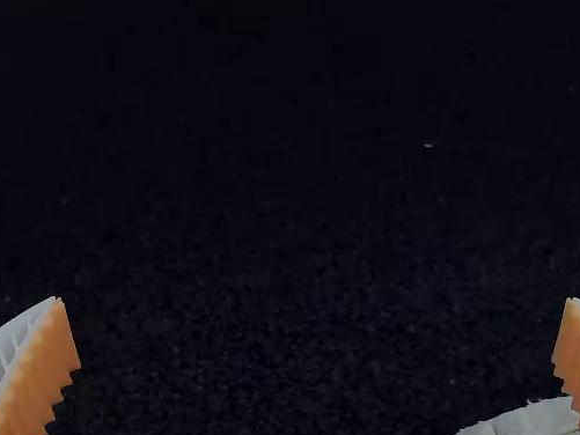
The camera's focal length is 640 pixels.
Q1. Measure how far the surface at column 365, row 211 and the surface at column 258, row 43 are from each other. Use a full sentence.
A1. As the crow flies, the surface at column 365, row 211 to the surface at column 258, row 43 is 110 millimetres.

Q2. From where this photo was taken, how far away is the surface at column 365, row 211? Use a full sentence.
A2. The distance from the camera to the surface at column 365, row 211 is 231 millimetres.

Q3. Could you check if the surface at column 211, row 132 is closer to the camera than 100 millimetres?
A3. nope

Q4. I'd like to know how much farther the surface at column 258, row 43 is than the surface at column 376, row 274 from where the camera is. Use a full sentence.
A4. Subtracting the depth of the surface at column 376, row 274 from that of the surface at column 258, row 43 gives 79 millimetres.

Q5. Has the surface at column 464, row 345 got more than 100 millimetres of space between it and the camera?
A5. yep

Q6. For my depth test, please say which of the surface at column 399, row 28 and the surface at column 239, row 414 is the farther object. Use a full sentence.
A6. Between the surface at column 399, row 28 and the surface at column 239, row 414, the greater distance from the camera belongs to the surface at column 399, row 28.

